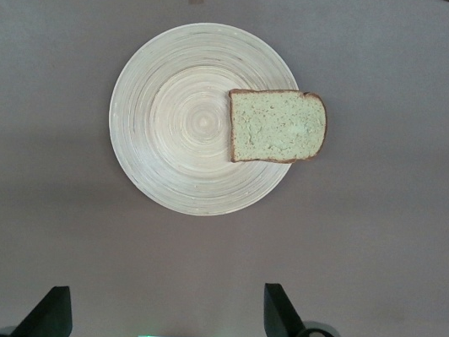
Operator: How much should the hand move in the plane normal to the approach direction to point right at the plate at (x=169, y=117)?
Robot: Left by 2.5 centimeters, up by 11.0 centimeters
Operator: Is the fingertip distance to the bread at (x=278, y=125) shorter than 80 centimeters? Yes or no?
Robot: Yes
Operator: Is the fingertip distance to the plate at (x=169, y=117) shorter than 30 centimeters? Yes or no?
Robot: No
